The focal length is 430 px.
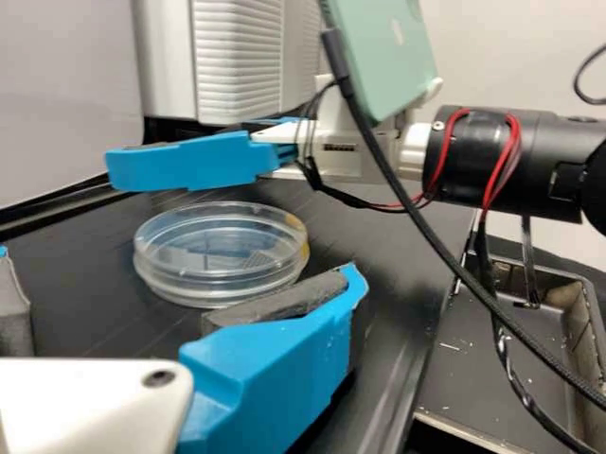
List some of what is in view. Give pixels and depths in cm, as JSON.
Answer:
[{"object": "dish", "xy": [223, 250], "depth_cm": 23.5}]

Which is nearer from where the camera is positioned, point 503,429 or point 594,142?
point 594,142

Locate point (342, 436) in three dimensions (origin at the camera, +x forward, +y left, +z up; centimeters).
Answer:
(13.4, -1.3, -6.7)

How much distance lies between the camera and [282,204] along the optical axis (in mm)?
334

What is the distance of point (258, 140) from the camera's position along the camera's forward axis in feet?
0.891

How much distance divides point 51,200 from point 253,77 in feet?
0.730

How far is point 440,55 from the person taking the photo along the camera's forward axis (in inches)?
24.47

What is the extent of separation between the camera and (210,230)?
254 millimetres

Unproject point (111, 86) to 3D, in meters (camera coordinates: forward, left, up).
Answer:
(0.345, 0.152, 0.110)

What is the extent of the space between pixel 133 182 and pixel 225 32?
0.184 meters

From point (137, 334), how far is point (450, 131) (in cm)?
17.5

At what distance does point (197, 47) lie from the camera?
0.383m

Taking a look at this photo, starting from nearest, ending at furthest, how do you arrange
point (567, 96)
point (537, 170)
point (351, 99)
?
1. point (351, 99)
2. point (537, 170)
3. point (567, 96)

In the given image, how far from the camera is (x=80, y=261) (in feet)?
0.767

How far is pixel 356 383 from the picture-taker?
0.156m

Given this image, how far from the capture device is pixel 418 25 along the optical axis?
0.825 feet

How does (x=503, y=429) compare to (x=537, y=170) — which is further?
(x=503, y=429)

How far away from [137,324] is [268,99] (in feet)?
1.162
